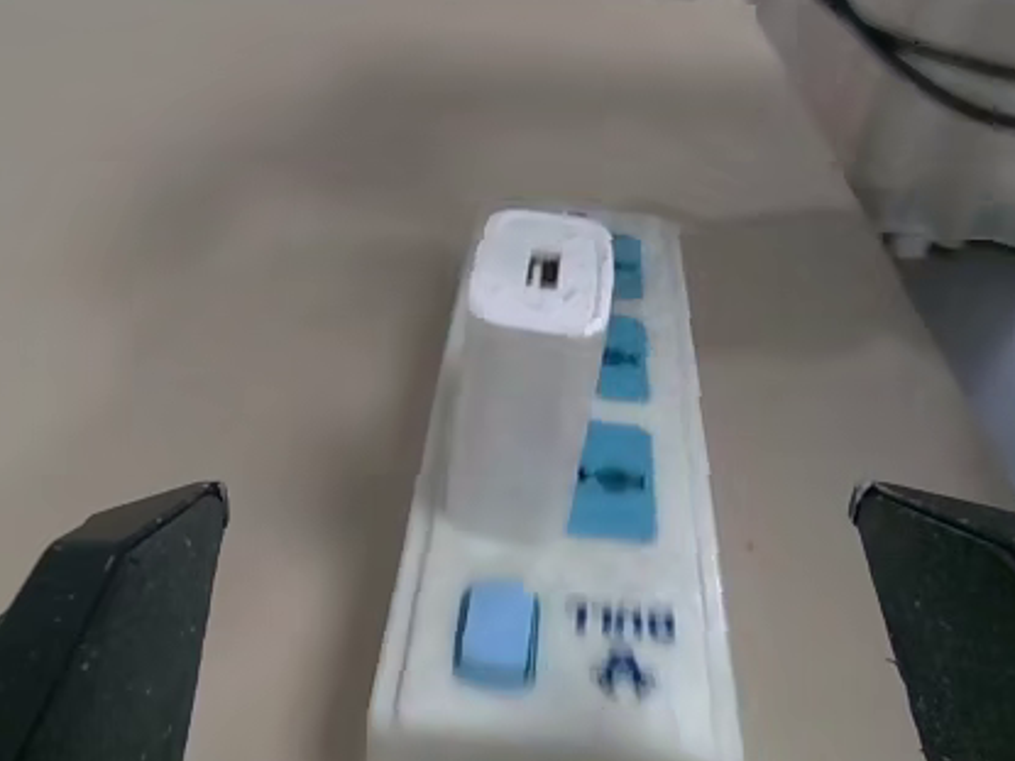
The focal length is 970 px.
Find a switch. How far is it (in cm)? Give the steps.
Position in the image: (495, 630)
Edge pixels: (491, 689), (503, 580)
Size in the image = sqrt((503 - 491)^2 + (689 - 580)^2) = 110 px
Physical size: about 1.8 cm
Depth = focal length * physical size / size in the image = 970 * 1.8 / 110 = 15.9 cm
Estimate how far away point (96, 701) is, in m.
0.07
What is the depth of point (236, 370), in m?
0.25
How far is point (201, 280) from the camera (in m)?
0.28
